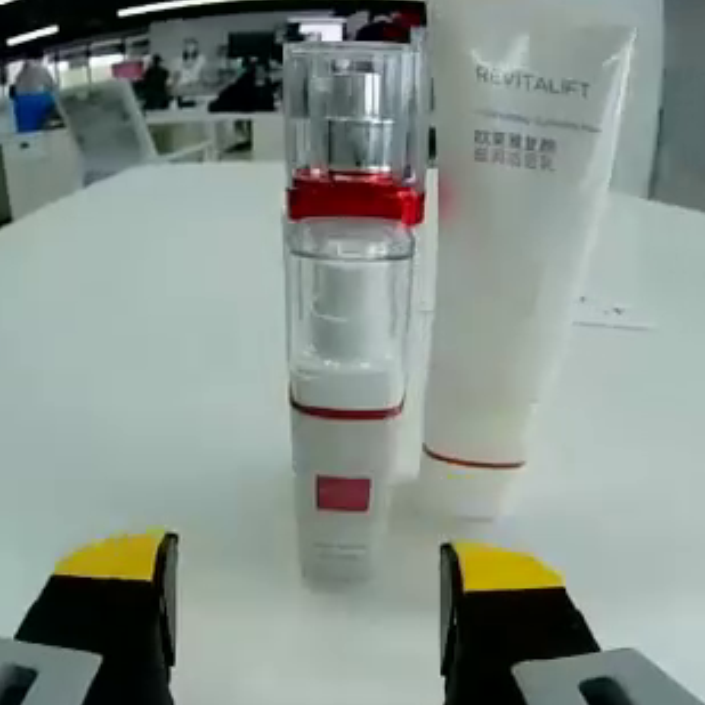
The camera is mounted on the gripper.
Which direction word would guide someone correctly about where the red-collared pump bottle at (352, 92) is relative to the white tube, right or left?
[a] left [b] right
a
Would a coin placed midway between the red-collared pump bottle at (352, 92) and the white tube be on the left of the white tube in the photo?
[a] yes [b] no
a
